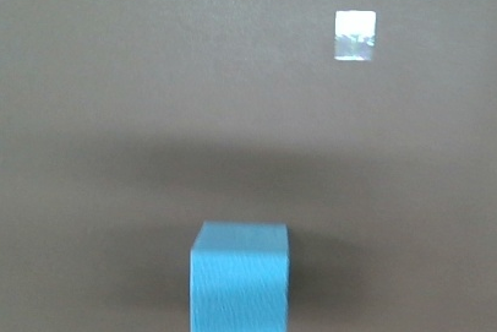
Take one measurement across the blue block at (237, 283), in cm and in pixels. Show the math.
True size ≈ 5.5 cm
Endpoints: (190, 282), (286, 285)
Size in the image = √((286 − 190)² + (285 − 282)²) = 96 px
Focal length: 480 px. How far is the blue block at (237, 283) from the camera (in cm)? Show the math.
Depth = focal length × true size / size in the image = 480 × 5.5 / 96 = 27.5 cm
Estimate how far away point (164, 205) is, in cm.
33.8
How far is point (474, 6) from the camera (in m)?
0.301
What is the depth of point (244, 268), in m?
0.271
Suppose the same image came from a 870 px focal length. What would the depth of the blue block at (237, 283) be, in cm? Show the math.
Depth = focal length × true size / size in the image = 870 × 5.5 / 96 = 49.8 cm
